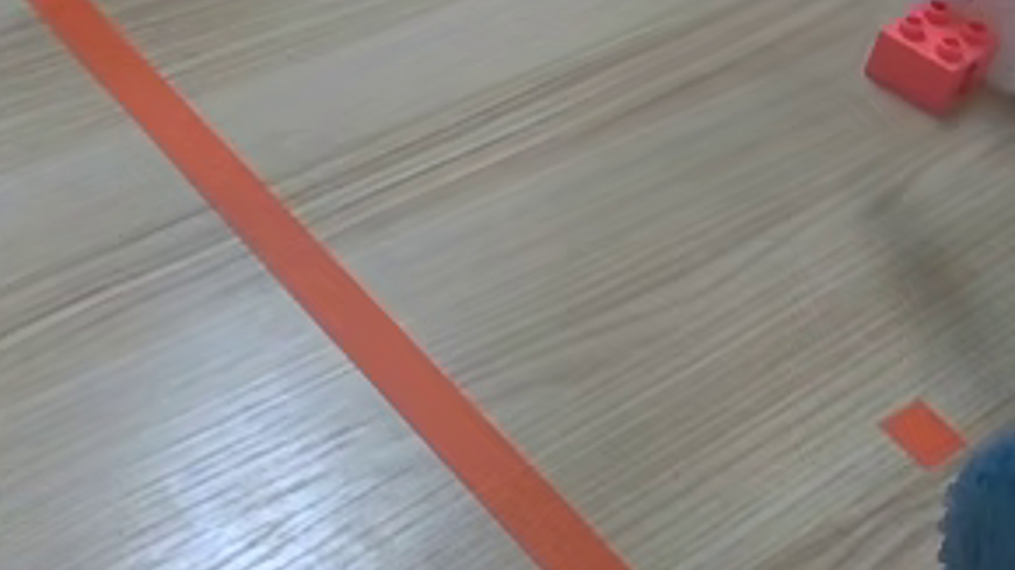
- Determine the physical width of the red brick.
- 3.9 centimeters.
